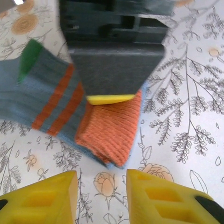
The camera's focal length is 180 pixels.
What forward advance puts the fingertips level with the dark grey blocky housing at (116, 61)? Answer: 1.4 inches
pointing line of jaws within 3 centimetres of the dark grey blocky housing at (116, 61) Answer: nope
